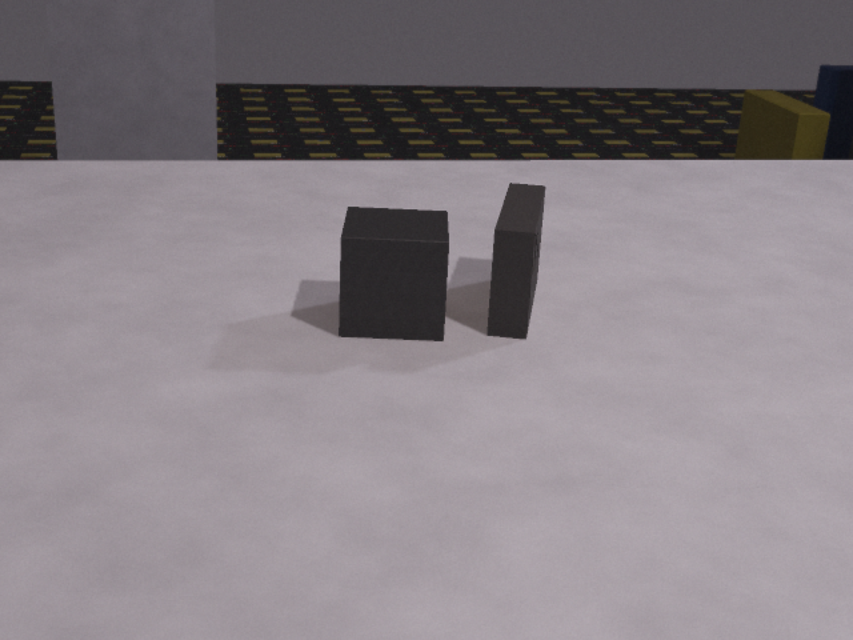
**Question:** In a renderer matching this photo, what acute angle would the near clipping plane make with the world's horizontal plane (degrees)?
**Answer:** 68

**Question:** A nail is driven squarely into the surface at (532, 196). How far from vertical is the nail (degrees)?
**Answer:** 0

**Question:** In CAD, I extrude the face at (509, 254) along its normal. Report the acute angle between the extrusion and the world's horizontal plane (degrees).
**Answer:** 0

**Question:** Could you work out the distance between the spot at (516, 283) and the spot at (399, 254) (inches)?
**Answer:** 2.6

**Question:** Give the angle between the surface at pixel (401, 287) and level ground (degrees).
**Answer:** 90

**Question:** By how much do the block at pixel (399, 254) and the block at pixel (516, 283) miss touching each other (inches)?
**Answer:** 0.9

